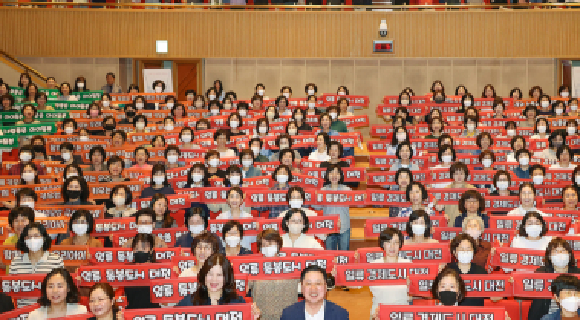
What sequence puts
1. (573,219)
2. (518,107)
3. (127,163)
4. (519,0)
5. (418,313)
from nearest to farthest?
(418,313) → (573,219) → (127,163) → (518,107) → (519,0)

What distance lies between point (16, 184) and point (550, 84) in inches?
546

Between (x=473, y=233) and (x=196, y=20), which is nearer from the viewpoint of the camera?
(x=473, y=233)

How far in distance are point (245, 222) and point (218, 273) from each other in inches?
95.5

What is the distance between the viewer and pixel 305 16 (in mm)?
19227

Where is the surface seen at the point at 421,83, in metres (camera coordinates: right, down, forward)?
(3.48, -2.03, 19.07)

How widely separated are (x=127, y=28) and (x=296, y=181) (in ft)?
36.6

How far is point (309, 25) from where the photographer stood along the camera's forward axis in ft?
63.2

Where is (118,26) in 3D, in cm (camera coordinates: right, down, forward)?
(-445, -348, 1964)

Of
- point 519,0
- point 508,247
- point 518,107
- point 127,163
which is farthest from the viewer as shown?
point 519,0

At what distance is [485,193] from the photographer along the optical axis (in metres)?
9.06

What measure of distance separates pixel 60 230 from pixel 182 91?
501 inches

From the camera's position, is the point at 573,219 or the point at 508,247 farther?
the point at 573,219

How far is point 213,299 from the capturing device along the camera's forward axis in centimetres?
541

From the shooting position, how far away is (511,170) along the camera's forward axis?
1057 centimetres

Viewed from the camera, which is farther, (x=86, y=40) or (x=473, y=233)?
(x=86, y=40)

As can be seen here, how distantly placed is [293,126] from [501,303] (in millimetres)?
6685

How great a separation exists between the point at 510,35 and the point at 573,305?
14.8m

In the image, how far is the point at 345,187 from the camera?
908 cm

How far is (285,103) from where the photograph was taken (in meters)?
14.5

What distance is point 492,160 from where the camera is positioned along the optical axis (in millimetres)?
9699

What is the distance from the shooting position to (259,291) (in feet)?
20.8

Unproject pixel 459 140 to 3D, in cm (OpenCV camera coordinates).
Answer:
(286, -34, 1205)
